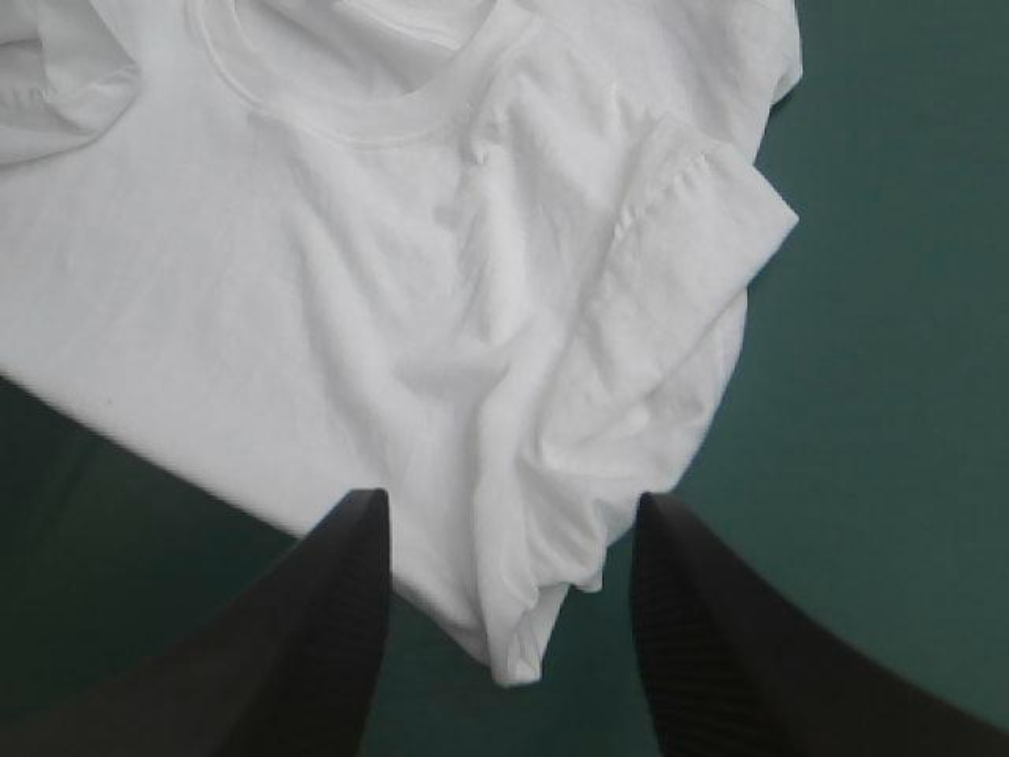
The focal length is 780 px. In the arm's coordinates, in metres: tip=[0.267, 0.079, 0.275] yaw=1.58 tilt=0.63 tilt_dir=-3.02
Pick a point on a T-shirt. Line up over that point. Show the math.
T-shirt: pixel (439, 283)
Spot straight below the gripper: (540, 551)
Offset right in the image ~ -0.046 m
Offset up in the image ~ 0.113 m
Image right, in the arm's axes = (cos(yaw), sin(yaw)) = (cos(1.58), sin(1.58)) = (-0.009, 1.000)
Image up, in the arm's axes = (-sin(yaw), cos(yaw)) = (-1.000, -0.009)
Move = offset right * image right + offset up * image up = -0.046 * (-0.009, 1.000) + 0.113 * (-1.000, -0.009) = (-0.113, -0.047) m
New position = tip + move = (0.267, 0.079) + (-0.113, -0.047) = (0.154, 0.032) m
Length of the move = sqrt((-0.113)**2 + (-0.047)**2) = 0.122 m
Lined up before the move (within 0.02 m)? 0.122 >= 0.02, so no
